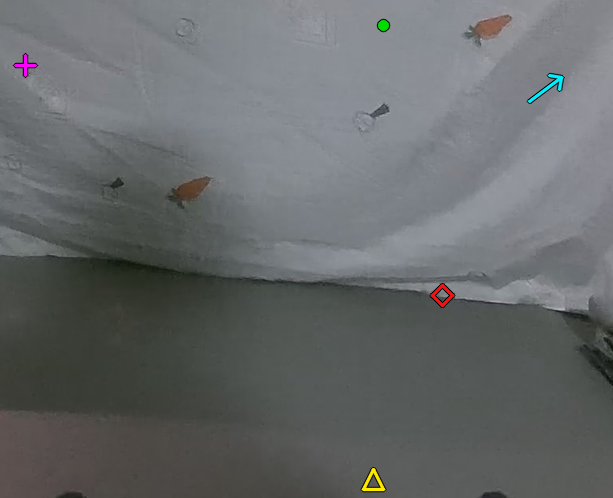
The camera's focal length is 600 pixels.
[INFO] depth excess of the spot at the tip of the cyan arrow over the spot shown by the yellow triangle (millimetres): 265
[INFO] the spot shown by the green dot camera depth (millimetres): 779
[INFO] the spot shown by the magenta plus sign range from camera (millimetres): 844
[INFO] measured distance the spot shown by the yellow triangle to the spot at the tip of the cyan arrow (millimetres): 612
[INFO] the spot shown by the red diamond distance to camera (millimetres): 934
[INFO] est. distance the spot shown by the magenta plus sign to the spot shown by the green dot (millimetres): 549
